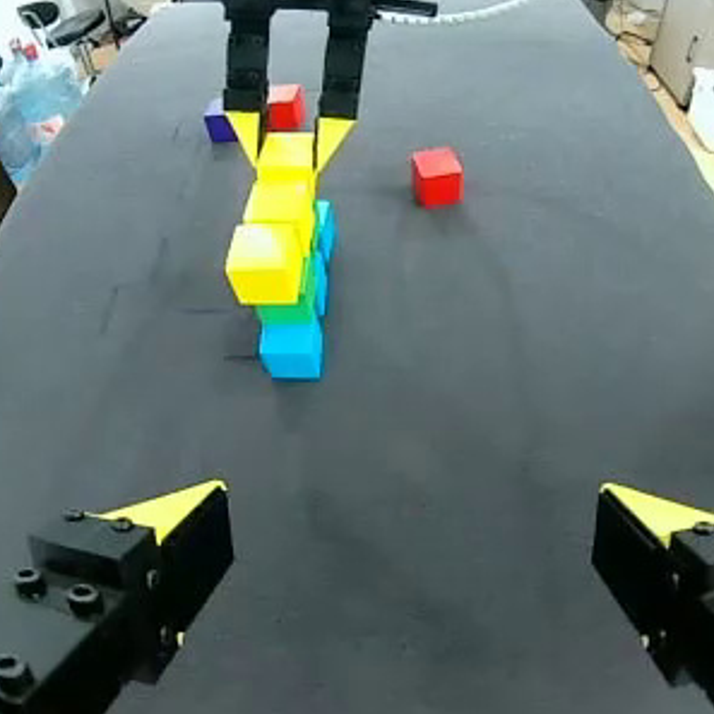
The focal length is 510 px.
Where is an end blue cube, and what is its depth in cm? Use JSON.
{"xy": [287, 344], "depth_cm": 27.5}
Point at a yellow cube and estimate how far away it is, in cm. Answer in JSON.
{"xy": [268, 258], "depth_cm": 23.8}
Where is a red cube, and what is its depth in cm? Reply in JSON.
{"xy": [438, 169], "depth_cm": 36.0}
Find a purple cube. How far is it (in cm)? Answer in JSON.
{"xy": [219, 138], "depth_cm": 42.8}
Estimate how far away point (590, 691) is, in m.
0.190
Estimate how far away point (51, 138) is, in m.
1.663
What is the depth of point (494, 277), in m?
0.339
